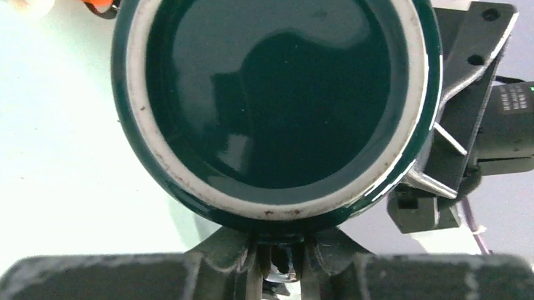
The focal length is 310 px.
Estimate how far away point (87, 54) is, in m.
0.419
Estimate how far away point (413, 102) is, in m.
0.080
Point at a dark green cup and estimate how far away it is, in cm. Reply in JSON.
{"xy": [277, 75], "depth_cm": 8.7}
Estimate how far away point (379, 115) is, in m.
0.086
